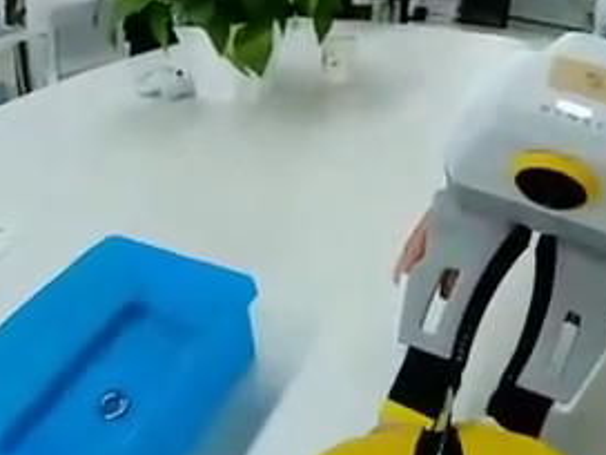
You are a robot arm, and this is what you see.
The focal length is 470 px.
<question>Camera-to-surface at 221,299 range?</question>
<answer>27.1 centimetres.</answer>
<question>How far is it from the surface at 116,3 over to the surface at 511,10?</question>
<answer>604.2 centimetres.</answer>
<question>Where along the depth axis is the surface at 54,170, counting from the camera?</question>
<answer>54.1 centimetres.</answer>
